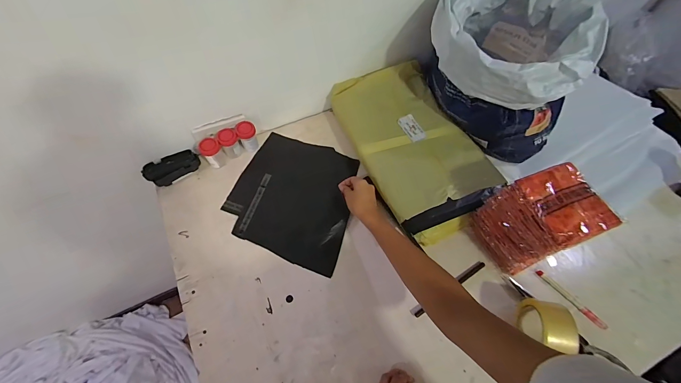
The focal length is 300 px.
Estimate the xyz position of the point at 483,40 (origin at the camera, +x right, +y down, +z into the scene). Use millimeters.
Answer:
(381, -401, 809)

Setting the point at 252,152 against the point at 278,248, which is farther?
the point at 252,152

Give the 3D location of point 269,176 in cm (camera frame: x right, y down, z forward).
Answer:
(-16.6, -3.6, 71.5)

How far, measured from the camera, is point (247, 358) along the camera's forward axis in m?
0.538

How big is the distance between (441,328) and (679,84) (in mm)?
1509

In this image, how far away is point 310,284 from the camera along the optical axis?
60.2cm

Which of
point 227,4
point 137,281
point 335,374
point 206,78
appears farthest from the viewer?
point 137,281

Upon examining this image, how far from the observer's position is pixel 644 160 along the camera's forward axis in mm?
745

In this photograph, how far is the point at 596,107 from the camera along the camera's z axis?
79.9 cm

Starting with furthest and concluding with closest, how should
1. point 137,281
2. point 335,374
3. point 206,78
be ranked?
point 137,281, point 206,78, point 335,374

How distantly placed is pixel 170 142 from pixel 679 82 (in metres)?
1.801

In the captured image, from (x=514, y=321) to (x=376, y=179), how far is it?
1.237 feet

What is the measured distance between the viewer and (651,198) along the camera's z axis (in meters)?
0.718

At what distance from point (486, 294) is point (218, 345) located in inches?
20.22

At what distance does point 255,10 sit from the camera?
2.096ft

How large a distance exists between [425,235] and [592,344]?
0.353 meters

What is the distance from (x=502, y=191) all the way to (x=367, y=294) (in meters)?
0.311

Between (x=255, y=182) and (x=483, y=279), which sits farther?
(x=255, y=182)

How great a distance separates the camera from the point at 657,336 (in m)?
0.556

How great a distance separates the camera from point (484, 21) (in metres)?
0.760

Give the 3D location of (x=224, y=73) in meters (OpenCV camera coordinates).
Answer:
(-0.264, -0.269, 0.692)

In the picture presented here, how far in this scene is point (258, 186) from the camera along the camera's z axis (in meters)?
0.707

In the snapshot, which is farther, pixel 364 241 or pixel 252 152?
pixel 252 152
